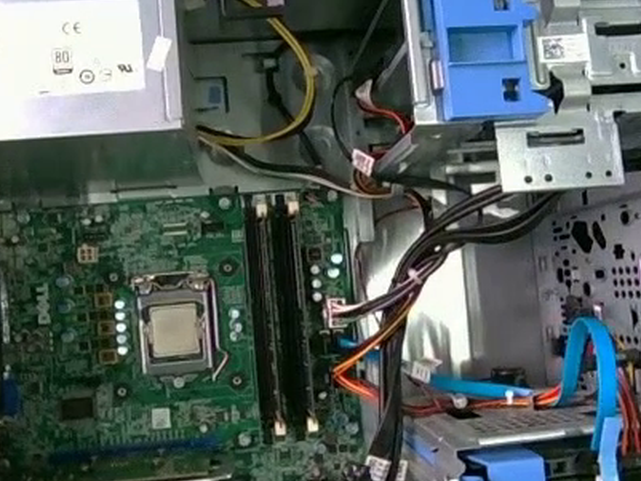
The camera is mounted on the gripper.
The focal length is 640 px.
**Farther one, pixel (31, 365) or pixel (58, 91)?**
Pixel (31, 365).

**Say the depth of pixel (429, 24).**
29.5 cm.

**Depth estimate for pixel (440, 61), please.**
29.2 cm.

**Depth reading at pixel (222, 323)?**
41.6 cm.

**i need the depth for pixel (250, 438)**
41.2 cm.

